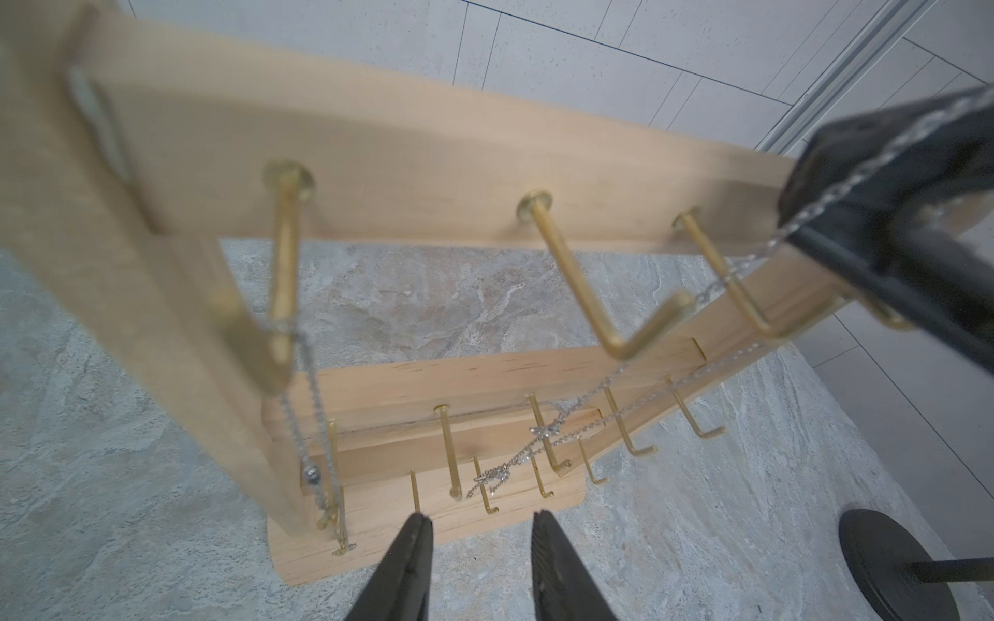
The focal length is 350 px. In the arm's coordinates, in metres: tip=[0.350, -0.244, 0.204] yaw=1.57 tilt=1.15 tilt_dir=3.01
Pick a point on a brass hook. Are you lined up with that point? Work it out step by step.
Brass hook: at (536, 203)
Where the gripper would land if lowered vertically: (403, 576)
Gap right in the image ≈ -0.011 m (as if seen from straight overhead; perspective puts the point's pixel right of the landing spot)
Gap up in the image ≈ 0.034 m
Image right, in the arm's axes = (cos(yaw), sin(yaw)) = (cos(1.57), sin(1.57)) = (0.001, 1.000)
Image up, in the arm's axes = (-sin(yaw), cos(yaw)) = (-1.000, 0.001)
Move = gap right × image right + gap up × image up = -0.011 × (0.001, 1.000) + 0.034 × (-1.000, 0.001) = (-0.034, -0.011) m
Target = tip + move = (0.350, -0.244) + (-0.034, -0.011) = (0.316, -0.255) m
Length of the move = √((-0.034)² + (-0.011)²) = 0.036 m
Lined up (within 0.02 m)? 0.036 ≥ 0.02, so no
